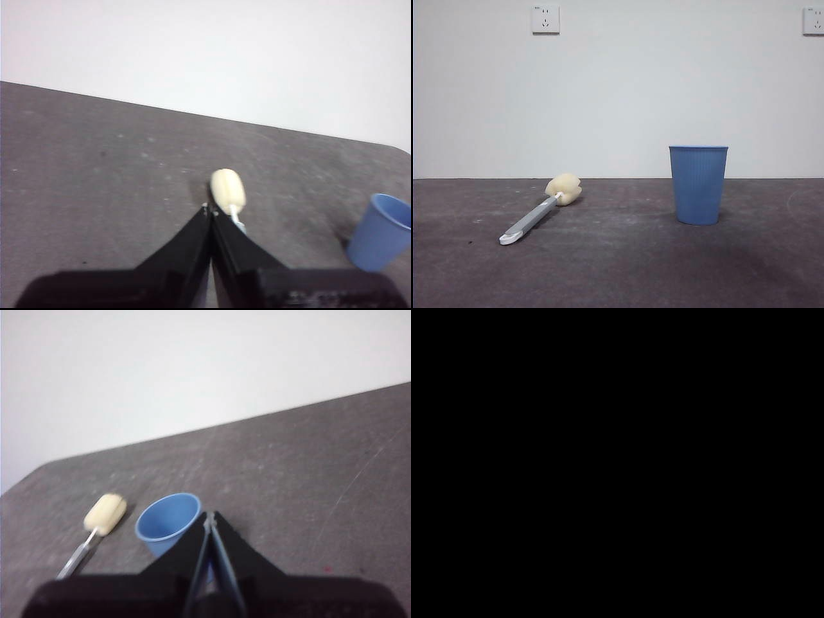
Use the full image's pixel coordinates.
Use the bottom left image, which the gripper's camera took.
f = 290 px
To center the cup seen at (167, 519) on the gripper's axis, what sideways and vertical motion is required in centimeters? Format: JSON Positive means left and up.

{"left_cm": 5.6, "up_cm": -13.8}

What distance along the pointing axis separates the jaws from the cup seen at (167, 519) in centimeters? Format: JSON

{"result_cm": 21.8}

